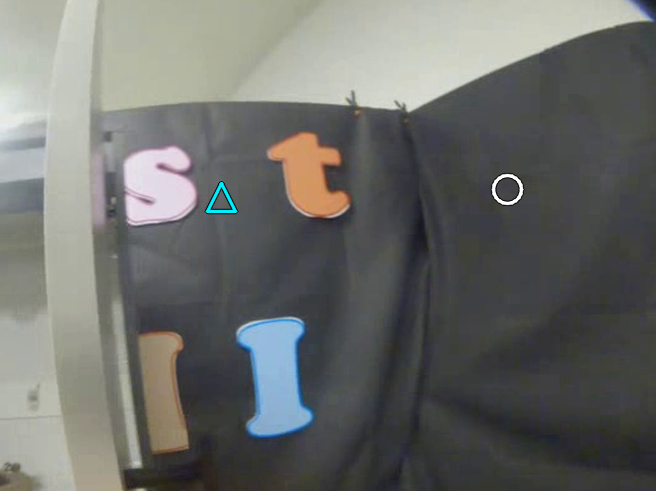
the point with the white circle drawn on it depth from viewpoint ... 88 cm.
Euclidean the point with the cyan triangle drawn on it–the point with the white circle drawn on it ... 67 cm.
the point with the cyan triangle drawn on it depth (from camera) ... 98 cm.
